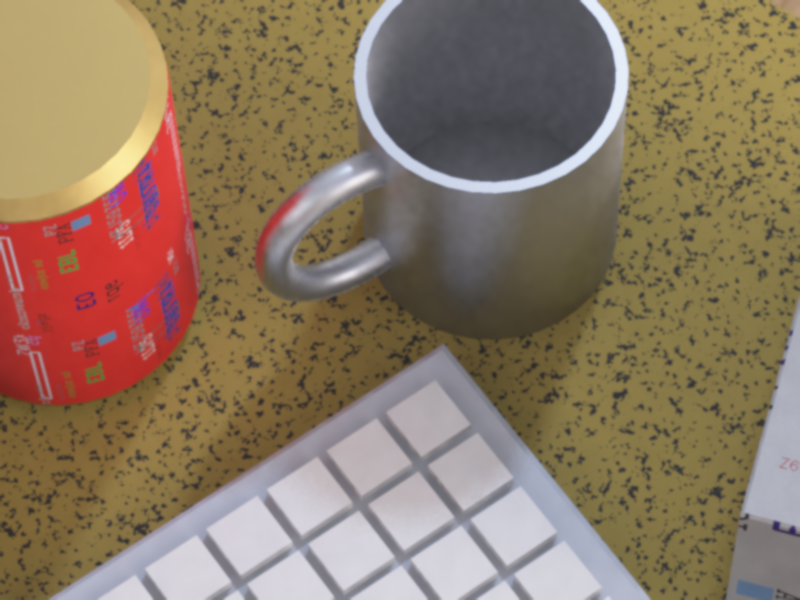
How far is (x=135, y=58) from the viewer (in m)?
0.809

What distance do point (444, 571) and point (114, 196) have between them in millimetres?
132

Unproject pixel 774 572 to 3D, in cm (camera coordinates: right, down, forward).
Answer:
(9.2, 6.7, 80.9)

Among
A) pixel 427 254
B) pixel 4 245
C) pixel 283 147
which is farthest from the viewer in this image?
pixel 283 147

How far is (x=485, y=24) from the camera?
87.7cm

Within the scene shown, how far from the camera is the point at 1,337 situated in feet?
2.790

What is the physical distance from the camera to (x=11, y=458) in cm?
88.0

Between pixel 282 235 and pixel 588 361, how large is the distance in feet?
0.333

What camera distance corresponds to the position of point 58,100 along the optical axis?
2.636ft

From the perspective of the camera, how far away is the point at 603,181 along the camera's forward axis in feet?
2.781

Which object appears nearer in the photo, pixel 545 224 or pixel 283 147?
pixel 545 224

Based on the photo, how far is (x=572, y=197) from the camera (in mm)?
838

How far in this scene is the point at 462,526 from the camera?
853 millimetres

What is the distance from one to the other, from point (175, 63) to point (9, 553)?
0.156 metres

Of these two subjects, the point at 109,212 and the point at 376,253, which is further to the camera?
the point at 376,253

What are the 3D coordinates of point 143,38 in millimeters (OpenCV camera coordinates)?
(-63, -65, 811)

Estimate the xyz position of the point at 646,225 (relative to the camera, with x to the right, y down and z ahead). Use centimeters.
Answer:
(6.8, -2.1, 90.9)

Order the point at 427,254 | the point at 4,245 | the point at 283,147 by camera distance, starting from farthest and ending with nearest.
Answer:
the point at 283,147
the point at 427,254
the point at 4,245

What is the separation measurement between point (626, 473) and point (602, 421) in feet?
0.054

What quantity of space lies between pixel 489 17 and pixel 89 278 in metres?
0.132

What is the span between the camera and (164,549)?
0.852 m

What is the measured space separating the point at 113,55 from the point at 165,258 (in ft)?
0.210
